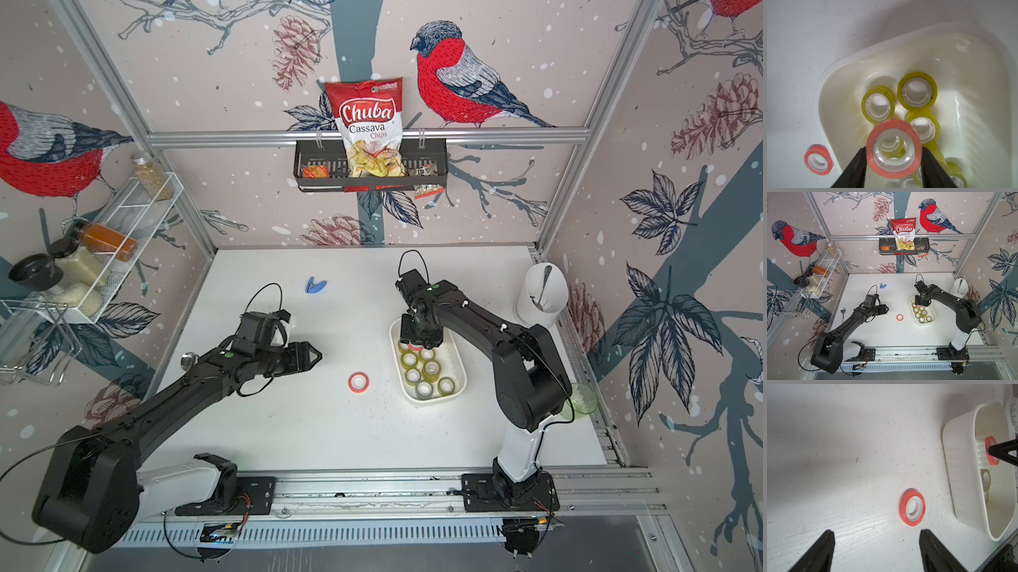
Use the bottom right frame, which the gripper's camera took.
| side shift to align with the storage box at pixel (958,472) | right by 15.5 centimeters |
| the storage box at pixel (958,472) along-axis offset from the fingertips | 14.9 centimeters |
